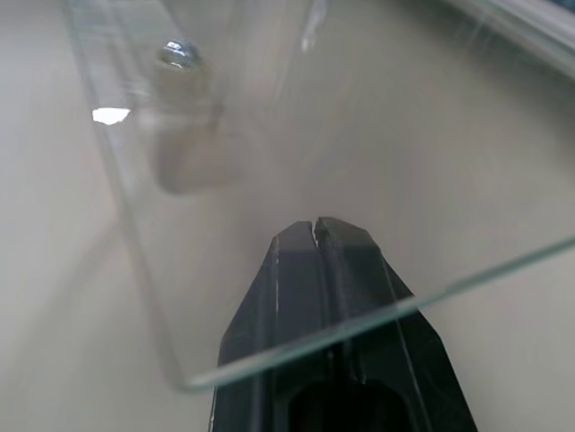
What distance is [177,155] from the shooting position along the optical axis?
152mm

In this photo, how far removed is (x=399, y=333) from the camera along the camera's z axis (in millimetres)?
66

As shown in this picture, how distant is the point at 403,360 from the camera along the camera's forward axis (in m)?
0.062

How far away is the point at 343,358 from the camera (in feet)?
0.208

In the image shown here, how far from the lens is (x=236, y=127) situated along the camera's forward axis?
164mm

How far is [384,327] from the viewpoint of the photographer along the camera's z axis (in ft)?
0.216
